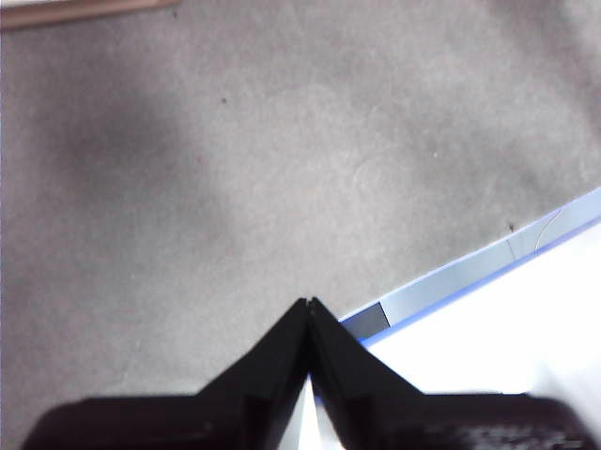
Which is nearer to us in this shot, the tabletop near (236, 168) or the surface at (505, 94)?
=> The tabletop near (236, 168), I think.
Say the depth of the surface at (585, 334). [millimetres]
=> 407mm from the camera.
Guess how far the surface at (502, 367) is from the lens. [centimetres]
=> I'd say 36.7cm.
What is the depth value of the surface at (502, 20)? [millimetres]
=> I'd estimate 436mm.
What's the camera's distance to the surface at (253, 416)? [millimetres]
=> 63mm.
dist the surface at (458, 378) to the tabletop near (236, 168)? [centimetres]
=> The distance is about 24.6cm.
